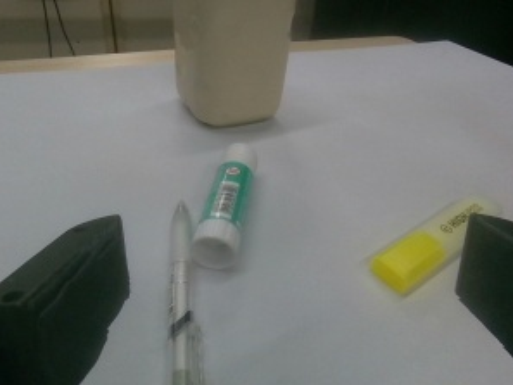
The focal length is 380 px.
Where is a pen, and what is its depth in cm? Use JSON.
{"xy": [183, 375], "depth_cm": 16.3}
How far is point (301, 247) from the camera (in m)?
0.230
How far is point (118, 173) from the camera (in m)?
0.264
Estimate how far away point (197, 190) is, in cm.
25.9
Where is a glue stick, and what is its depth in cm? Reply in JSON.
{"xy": [216, 240], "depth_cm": 19.6}
